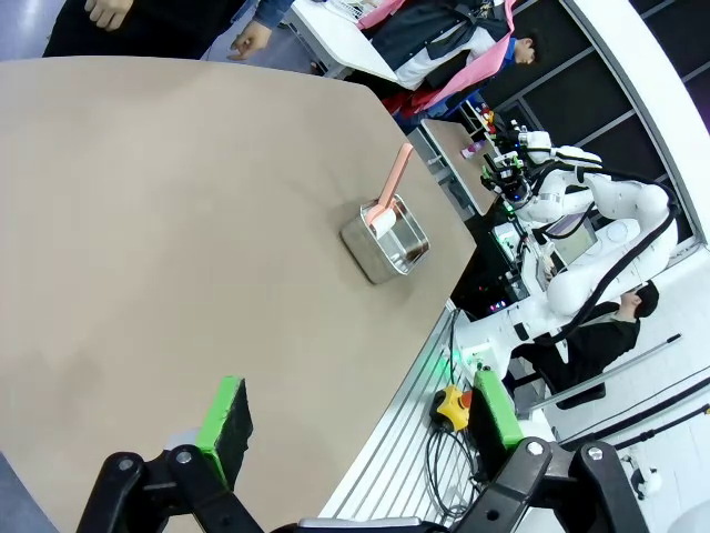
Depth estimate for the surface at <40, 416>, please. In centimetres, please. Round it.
Its depth is about 21 centimetres.
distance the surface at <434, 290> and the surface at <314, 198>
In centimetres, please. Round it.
32 centimetres
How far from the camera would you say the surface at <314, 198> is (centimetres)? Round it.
Somewhere near 62 centimetres.
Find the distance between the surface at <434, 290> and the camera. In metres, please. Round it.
It's about 0.79 metres away.
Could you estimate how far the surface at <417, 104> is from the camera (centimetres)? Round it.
The surface at <417, 104> sits about 209 centimetres away.
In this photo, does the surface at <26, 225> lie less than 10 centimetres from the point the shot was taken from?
no
